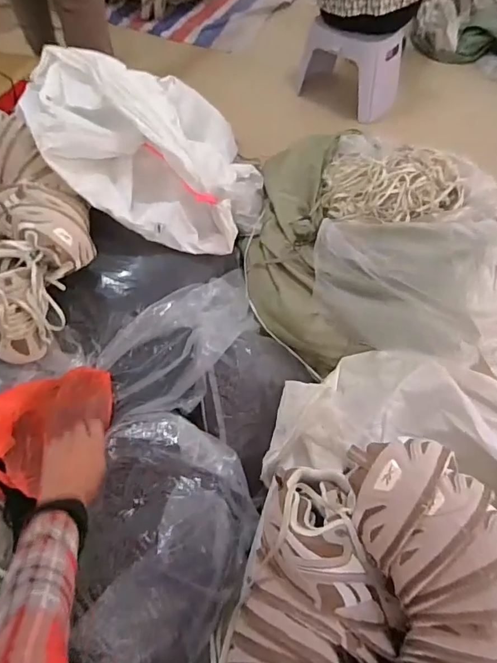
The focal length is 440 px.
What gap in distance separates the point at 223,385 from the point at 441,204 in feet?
2.277

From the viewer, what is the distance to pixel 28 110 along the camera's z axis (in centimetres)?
83.7

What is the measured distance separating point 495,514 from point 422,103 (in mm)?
2019

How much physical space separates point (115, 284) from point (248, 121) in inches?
36.83

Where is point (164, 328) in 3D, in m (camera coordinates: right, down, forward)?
(-0.178, -0.008, 0.931)

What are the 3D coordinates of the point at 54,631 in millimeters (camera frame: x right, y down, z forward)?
(-148, 228, 336)

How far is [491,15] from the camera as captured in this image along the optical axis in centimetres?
182.2

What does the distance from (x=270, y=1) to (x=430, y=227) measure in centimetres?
184.6

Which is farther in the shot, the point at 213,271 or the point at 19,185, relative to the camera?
the point at 213,271

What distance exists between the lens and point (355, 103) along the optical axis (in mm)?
1564

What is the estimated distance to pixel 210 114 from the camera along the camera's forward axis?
3.813 ft

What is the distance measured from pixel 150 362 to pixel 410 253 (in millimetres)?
565

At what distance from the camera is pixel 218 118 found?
3.843 ft

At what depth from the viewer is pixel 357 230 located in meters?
0.940

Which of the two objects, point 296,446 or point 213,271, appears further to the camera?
point 213,271

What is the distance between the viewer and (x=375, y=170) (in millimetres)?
1023

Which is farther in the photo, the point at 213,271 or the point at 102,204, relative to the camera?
the point at 213,271

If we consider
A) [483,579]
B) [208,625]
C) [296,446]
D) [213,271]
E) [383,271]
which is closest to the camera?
[483,579]

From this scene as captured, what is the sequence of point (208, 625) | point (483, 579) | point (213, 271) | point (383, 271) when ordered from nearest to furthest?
point (483, 579)
point (208, 625)
point (383, 271)
point (213, 271)

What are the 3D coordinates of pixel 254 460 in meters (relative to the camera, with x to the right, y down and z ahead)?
(0.012, 0.238, 0.817)

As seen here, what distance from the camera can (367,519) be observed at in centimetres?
50.3

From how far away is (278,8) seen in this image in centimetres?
209.4

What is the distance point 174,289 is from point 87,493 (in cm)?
49.5
